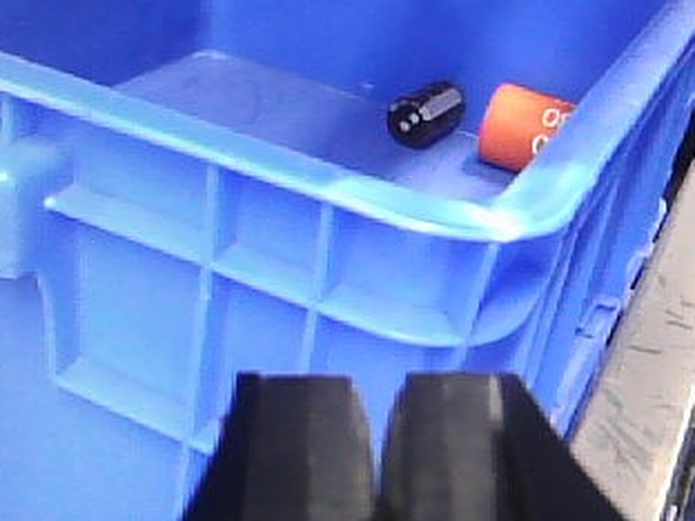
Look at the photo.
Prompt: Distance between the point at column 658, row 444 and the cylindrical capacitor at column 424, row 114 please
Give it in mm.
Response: around 259 millimetres

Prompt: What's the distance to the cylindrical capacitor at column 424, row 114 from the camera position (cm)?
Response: around 60.8 centimetres

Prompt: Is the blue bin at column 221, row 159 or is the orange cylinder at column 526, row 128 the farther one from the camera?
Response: the orange cylinder

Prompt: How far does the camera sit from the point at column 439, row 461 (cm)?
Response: around 10.0 centimetres

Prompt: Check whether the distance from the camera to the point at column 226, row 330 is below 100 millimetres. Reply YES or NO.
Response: NO

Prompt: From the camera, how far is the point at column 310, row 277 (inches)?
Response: around 8.5 inches

